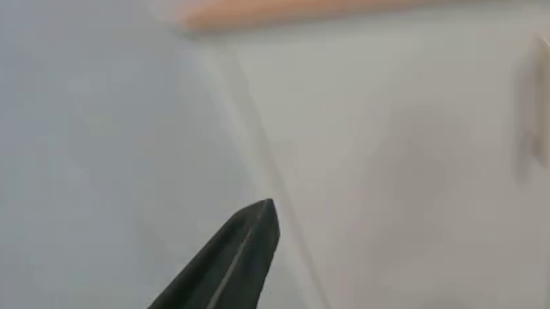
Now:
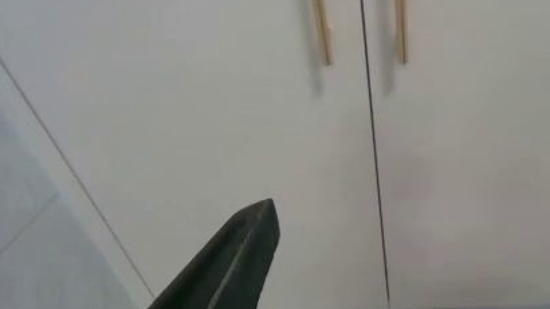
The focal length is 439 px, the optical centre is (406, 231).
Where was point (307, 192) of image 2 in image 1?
[495, 256]
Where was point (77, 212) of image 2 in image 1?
[296, 275]
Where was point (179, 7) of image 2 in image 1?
[422, 121]
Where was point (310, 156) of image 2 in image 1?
[505, 228]
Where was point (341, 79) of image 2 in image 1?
[546, 168]
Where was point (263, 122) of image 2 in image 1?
[470, 203]
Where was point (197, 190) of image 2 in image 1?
[401, 256]
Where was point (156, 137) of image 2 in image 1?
[377, 217]
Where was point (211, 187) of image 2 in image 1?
[413, 254]
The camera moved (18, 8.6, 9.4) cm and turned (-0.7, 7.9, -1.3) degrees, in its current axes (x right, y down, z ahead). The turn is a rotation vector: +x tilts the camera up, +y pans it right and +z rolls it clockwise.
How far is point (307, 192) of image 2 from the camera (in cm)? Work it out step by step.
Match in image 1: (495, 256)
Lens distortion: small
With the camera's turn undone = (495, 256) rotated by (0.7, -7.9, 1.3) degrees = (433, 252)
Disparity in x = 433 - 307 = 126 px
Pixels from centre = 433 - 406 = 27 px
Depth = (focal length * move right - pixels from centre * move ahead) / disparity = (439 * 18 - 27 * 9.4) / 126 = (7902 - 253.8) / 126 = 7648.2 / 126 = 60.7 cm
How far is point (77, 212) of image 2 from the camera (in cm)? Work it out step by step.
Match in image 1: (296, 275)
Lens distortion: small
With the camera's turn undone = (296, 275) rotated by (0.7, -7.9, 1.3) degrees = (228, 268)
Disparity in x = 228 - 77 = 151 px
Pixels from centre = 228 - 406 = -178 px
Depth = (focal length * move right - pixels from centre * move ahead) / disparity = (439 * 18 - (-178) * 9.4) / 151 = (7902 - (-1673.2)) / 151 = 9575.2 / 151 = 63.4 cm
